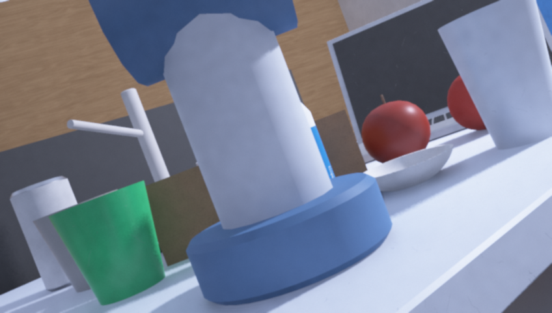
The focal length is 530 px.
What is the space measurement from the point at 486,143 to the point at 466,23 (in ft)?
0.428

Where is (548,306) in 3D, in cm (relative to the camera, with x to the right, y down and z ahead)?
(98.0, 53.7, 191.1)

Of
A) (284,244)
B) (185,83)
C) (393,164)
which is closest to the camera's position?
(284,244)

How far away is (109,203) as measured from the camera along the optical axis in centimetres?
39.5

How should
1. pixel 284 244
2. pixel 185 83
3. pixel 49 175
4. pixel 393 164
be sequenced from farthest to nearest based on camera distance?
pixel 49 175
pixel 393 164
pixel 185 83
pixel 284 244

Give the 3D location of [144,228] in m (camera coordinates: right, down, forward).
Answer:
(-0.103, 0.056, 0.414)

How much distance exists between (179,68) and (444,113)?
0.664m

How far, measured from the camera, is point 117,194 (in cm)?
39.9

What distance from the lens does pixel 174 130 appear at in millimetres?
1100

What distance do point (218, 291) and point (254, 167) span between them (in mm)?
67

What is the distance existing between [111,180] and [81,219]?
2.082 feet

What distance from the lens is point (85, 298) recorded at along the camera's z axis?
47.4cm

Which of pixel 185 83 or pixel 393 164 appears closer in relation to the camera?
pixel 185 83

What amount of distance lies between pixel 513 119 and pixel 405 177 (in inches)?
3.72

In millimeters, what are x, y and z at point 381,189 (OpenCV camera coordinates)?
(83, 26, 417)

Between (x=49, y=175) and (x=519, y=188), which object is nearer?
(x=519, y=188)

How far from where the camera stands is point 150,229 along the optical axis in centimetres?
42.2

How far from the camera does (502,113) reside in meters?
0.407

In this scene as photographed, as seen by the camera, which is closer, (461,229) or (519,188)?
(461,229)

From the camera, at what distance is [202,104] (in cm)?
28.2

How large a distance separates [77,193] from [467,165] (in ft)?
2.461

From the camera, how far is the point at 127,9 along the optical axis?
0.269 meters

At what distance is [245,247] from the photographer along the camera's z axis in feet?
0.850
